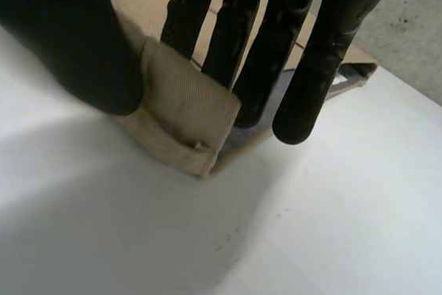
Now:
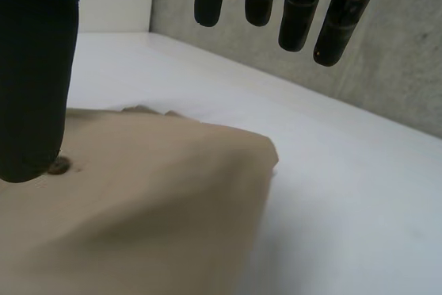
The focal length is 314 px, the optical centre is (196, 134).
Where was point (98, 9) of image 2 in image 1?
out of view
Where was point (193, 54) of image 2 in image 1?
out of view
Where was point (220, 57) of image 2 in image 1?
out of view
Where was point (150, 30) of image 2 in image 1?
out of view
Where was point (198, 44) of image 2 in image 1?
out of view
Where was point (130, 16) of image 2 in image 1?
out of view
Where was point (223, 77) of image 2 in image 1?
out of view
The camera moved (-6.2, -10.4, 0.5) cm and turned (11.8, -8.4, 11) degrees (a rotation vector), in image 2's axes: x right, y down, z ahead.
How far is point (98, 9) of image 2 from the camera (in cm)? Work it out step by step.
Same point in image 1: out of view, so can't triangulate
Estimated depth ≈ 77.9 cm
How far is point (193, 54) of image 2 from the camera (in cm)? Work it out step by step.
Same point in image 1: out of view, so can't triangulate
Estimated depth ≈ 75.8 cm
